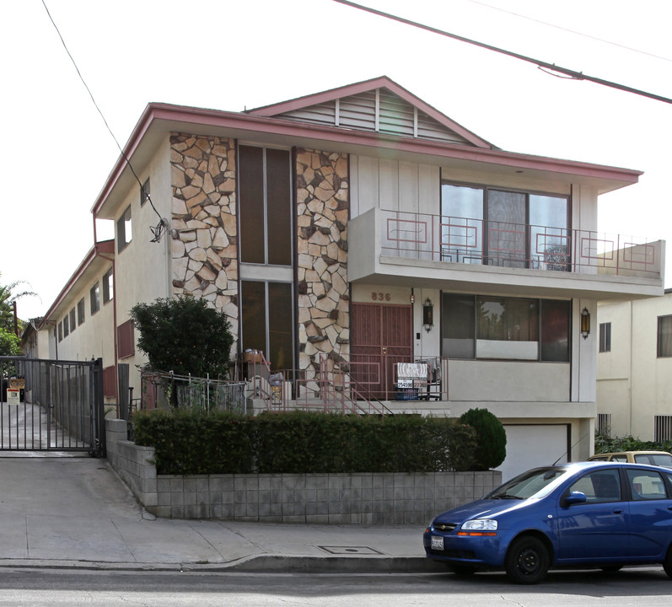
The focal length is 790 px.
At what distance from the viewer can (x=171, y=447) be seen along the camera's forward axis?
40.1 ft

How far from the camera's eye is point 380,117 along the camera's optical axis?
63.6 feet

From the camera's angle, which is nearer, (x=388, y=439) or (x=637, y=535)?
(x=637, y=535)

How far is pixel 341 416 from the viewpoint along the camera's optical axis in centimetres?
1375

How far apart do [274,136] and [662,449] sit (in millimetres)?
15790

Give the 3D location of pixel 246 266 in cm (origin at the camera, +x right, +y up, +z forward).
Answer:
(-198, 81, 1758)

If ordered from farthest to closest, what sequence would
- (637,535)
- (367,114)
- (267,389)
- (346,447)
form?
(367,114)
(267,389)
(346,447)
(637,535)

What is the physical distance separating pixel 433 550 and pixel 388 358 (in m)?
8.70

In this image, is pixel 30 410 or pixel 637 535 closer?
pixel 637 535

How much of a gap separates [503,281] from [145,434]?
9613mm

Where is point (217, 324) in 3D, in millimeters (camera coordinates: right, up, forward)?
(-2277, -398, 15305)

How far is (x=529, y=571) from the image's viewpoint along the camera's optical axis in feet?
31.7

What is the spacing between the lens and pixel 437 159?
749 inches

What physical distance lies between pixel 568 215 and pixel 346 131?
6849 millimetres

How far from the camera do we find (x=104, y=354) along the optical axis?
24797 millimetres

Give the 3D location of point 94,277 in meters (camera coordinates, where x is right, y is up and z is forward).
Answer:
(-8.39, 0.89, 27.50)

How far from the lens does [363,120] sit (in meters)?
19.2

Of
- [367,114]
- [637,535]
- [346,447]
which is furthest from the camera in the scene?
[367,114]

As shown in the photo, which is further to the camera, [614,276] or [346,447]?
[614,276]

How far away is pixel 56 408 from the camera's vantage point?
15.5m

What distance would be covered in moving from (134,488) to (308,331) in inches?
244

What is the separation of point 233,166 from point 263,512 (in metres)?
7.99

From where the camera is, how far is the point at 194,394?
1338 centimetres
